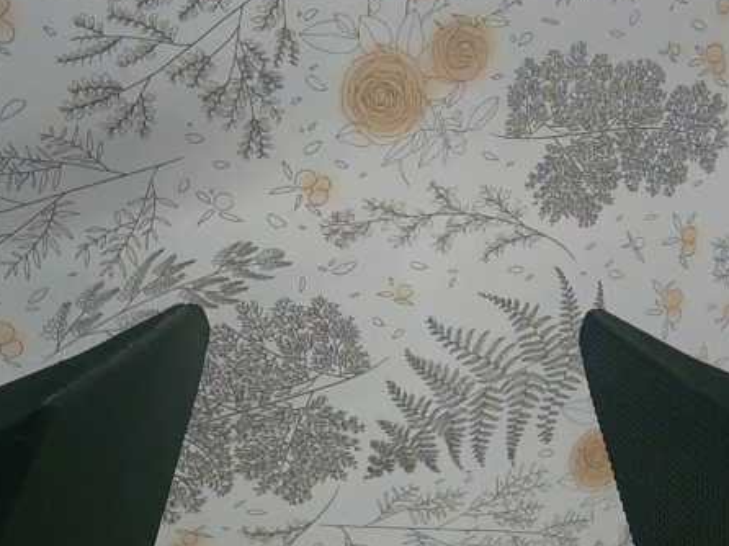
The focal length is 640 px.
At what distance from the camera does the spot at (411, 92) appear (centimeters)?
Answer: Roughly 28.6 centimeters
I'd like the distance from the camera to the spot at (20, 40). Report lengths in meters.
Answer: Roughly 0.247 meters
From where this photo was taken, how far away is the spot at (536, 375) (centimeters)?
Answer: Roughly 34.0 centimeters
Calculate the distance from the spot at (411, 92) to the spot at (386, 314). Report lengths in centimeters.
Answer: Roughly 10.5 centimeters
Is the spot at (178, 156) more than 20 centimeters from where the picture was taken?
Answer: Yes
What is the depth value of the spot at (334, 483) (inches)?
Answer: Roughly 12.9 inches
